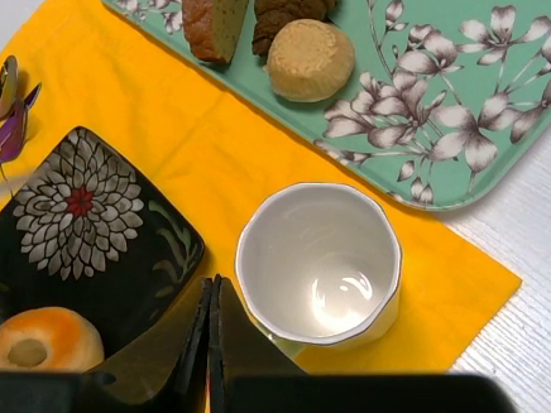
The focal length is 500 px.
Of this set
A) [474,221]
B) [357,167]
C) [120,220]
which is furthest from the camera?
[120,220]

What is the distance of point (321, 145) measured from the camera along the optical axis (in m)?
0.375

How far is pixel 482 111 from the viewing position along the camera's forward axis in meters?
0.365

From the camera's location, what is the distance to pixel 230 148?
1.353 ft

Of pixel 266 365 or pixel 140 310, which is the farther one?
pixel 140 310

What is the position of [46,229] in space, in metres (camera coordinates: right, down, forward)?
(-0.207, 0.020, 0.431)

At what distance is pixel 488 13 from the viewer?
390 mm

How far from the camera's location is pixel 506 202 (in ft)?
1.121

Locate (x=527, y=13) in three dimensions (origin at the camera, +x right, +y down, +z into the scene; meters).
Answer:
(0.182, -0.140, 0.381)

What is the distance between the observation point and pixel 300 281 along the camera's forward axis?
0.325 metres

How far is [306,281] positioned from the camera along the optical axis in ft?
1.096

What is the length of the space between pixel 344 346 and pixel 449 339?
0.066m

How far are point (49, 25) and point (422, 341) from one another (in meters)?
0.494

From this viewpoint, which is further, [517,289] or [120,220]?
[120,220]

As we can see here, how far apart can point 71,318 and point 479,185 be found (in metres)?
0.306

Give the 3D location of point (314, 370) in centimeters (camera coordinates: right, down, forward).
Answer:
(2.6, 11.2, 33.4)

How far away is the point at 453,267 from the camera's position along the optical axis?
13.07 inches

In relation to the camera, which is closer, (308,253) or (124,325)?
(308,253)

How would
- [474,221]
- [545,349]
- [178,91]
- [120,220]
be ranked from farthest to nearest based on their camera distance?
[178,91] → [120,220] → [474,221] → [545,349]

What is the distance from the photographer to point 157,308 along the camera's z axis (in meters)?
0.361

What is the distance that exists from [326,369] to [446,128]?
0.191 meters

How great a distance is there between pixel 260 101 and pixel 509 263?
22.3 centimetres

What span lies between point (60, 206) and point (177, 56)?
17.6cm
